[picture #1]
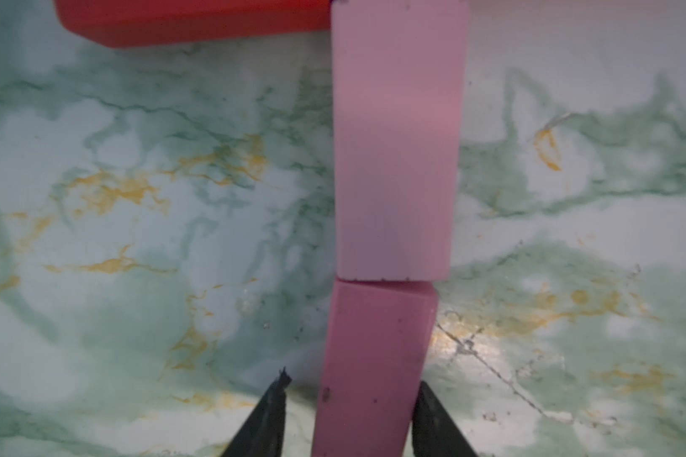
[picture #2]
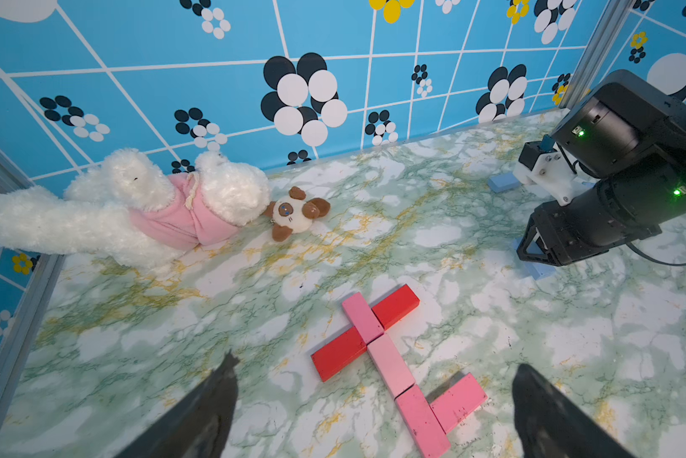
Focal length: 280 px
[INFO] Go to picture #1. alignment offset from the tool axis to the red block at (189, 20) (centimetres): left: 3.5, then up: 10.0
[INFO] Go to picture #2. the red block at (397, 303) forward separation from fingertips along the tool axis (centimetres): 23.0
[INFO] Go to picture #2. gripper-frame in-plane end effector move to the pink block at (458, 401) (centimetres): right: 9.7, then down: 22.0
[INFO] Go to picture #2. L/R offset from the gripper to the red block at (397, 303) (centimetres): right: 3.8
